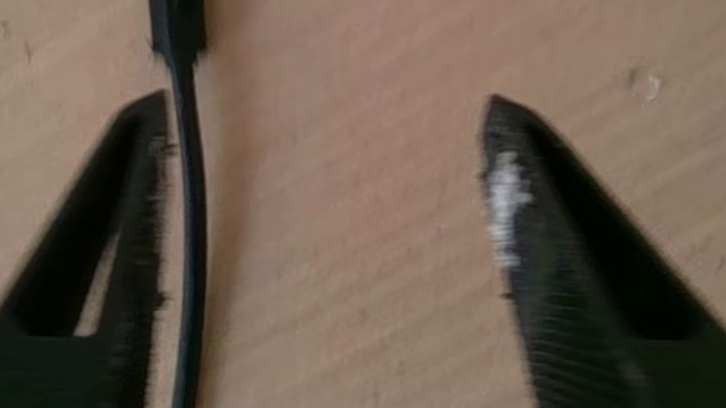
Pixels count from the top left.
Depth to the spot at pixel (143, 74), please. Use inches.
~8.1 in.

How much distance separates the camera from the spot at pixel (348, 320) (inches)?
~7.5 in.

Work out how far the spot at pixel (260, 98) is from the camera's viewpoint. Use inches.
~8.0 in.

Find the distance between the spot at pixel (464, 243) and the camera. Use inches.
~7.5 in.

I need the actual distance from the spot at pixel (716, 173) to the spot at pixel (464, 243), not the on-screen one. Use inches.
~2.4 in.

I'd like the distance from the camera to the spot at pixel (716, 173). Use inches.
~7.4 in.

